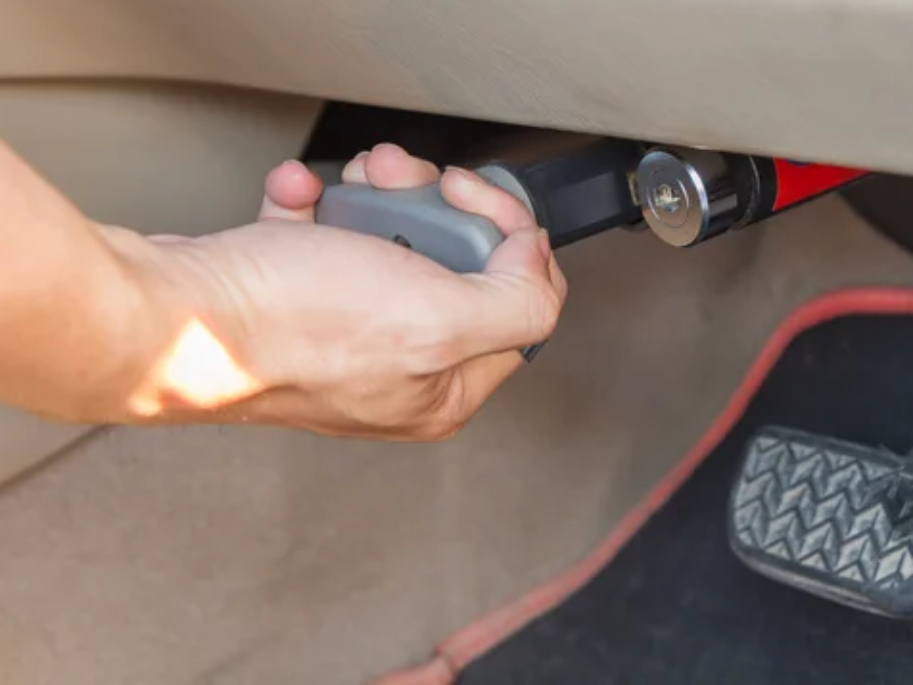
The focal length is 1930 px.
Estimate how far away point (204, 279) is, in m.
0.601
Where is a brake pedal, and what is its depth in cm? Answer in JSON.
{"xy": [890, 494], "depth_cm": 88.9}
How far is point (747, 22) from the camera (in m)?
0.566
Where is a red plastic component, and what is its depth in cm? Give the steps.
Location: (808, 181)
Edges: (775, 187), (867, 171)
Apparent span = sqrt((867 - 775)^2 + (187 - 171)^2) = 93 px
Real span: about 3.5 cm
Depth = focal length * real span / apparent span = 1930 * 3.5 / 93 = 72.6 cm
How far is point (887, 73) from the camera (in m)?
0.550
